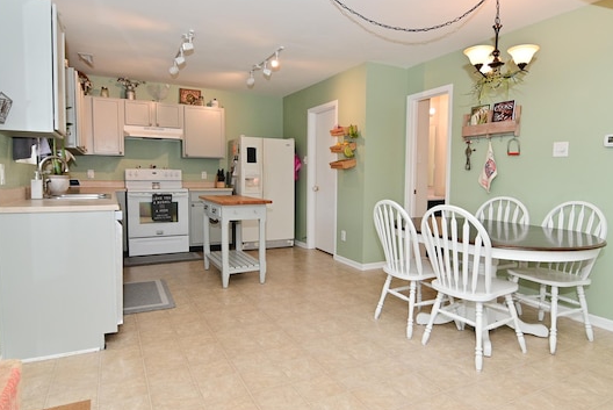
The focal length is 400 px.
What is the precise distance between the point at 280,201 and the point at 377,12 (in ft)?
10.9

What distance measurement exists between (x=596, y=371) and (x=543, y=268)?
803 millimetres

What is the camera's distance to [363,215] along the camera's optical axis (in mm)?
4671

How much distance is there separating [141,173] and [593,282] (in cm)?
526

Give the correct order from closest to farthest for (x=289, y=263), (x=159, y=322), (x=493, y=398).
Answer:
(x=493, y=398) < (x=159, y=322) < (x=289, y=263)

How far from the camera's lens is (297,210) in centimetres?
636

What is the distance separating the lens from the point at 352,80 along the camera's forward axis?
4789 millimetres

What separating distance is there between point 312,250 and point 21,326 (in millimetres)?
3835

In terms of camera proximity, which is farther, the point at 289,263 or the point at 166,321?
the point at 289,263

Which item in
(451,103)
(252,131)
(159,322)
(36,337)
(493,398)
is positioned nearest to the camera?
(493,398)

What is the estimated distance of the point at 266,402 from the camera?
77.9 inches

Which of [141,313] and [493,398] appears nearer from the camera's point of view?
[493,398]

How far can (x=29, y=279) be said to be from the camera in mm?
2413

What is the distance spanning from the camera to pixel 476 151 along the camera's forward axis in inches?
149

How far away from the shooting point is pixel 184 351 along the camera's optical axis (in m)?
2.56

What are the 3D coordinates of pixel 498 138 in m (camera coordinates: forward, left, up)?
(3.57, -1.77, 0.61)

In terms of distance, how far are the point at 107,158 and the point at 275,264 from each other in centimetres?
285

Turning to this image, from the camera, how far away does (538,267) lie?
9.35 feet

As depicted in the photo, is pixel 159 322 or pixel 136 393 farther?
pixel 159 322

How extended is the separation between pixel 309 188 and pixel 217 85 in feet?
6.58

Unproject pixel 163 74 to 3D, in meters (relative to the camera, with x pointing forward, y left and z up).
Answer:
(5.34, 1.86, 1.70)

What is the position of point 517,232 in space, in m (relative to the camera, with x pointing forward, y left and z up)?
(2.69, -1.47, -0.19)

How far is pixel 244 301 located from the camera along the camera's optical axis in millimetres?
3541
